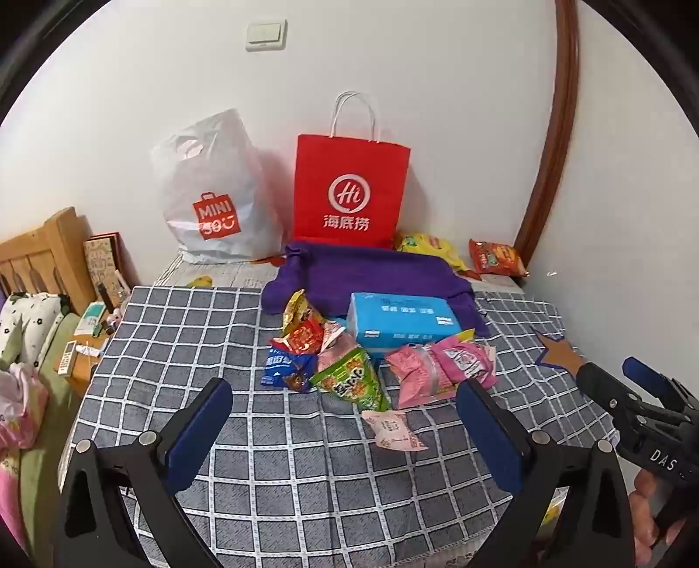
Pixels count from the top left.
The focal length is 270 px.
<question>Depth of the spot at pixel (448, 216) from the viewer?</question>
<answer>approx. 67.7 centimetres</answer>
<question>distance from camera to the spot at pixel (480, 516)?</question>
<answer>approx. 19.3 centimetres</answer>
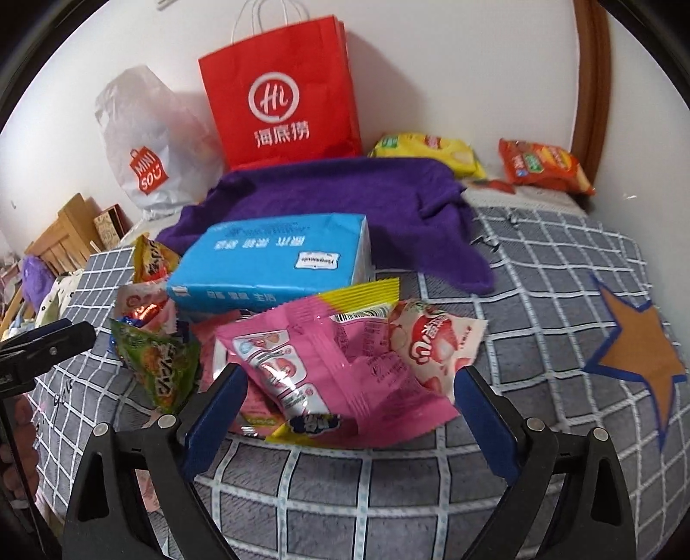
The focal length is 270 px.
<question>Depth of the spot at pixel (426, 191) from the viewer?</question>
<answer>approx. 31.2 centimetres</answer>
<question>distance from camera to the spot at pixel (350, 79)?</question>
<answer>approx. 32.1 centimetres</answer>
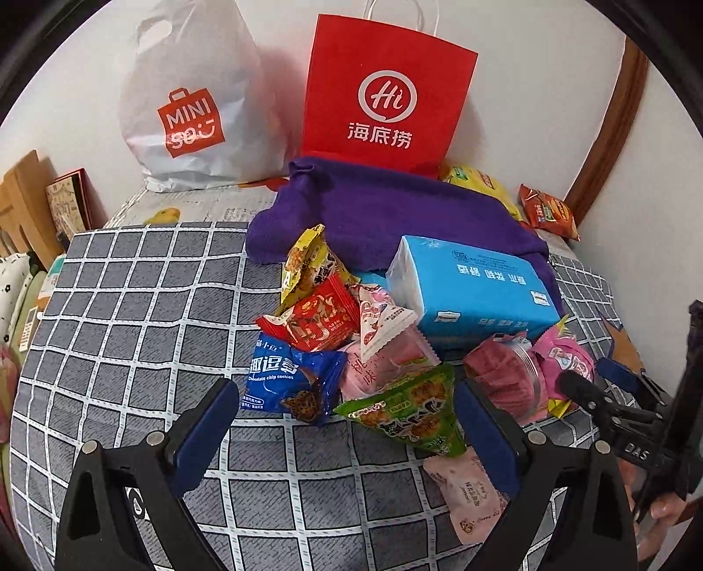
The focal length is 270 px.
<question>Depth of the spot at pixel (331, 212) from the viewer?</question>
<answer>approx. 32.5 centimetres</answer>
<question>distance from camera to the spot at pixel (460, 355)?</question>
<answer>approx. 22.1 centimetres</answer>
